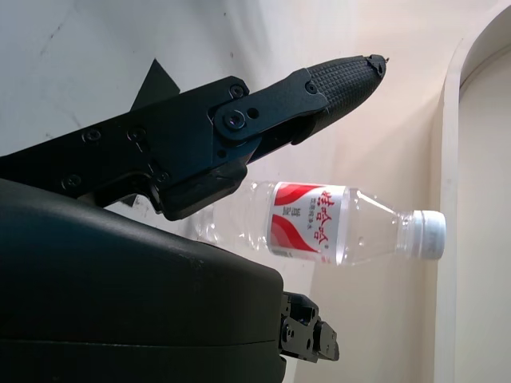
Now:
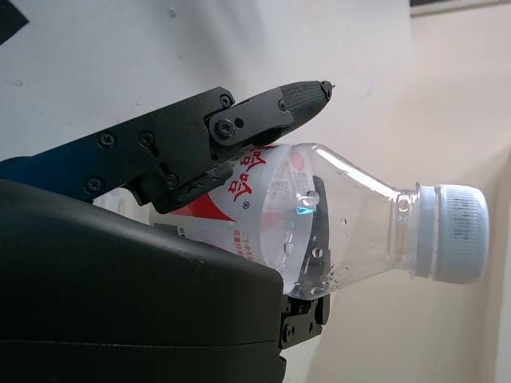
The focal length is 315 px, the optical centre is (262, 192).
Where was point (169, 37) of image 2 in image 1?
[228, 64]
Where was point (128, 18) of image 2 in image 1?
[210, 60]
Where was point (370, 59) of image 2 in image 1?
[331, 31]
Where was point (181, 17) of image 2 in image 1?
[231, 46]
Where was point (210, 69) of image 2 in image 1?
[247, 79]
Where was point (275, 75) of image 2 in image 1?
[279, 69]
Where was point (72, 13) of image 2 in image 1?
[189, 68]
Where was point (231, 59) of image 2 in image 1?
[256, 67]
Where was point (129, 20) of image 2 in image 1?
[210, 60]
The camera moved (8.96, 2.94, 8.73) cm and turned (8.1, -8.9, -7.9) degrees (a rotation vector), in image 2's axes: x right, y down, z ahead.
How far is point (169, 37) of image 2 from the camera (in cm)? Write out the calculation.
Match in image 1: (228, 64)
Lens distortion: small
With the camera's turn undone = (228, 64) rotated by (-8.1, 8.9, 7.9) degrees = (292, 113)
Parallax in x = 292 − 169 = 123 px
Pixels from centre = 292 − 262 = 30 px
Depth = (focal length × move right − pixels from centre × move ahead) ÷ parallax = (315 × 8.96 − 30 × 8.73) ÷ 123 = (2822.4 − 261.9) ÷ 123 = 2560.5 ÷ 123 = 20.8 cm
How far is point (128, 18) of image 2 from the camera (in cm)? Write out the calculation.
Match in image 1: (210, 60)
Lens distortion: small
With the camera's turn undone = (210, 60) rotated by (-8.1, 8.9, 7.9) degrees = (275, 108)
Parallax in x = 275 − 128 = 147 px
Pixels from centre = 275 − 262 = 13 px
Depth = (focal length × move right − pixels from centre × move ahead) ÷ parallax = (315 × 8.96 − 13 × 8.73) ÷ 147 = (2822.4 − 113.49) ÷ 147 = 2708.91 ÷ 147 = 18.4 cm
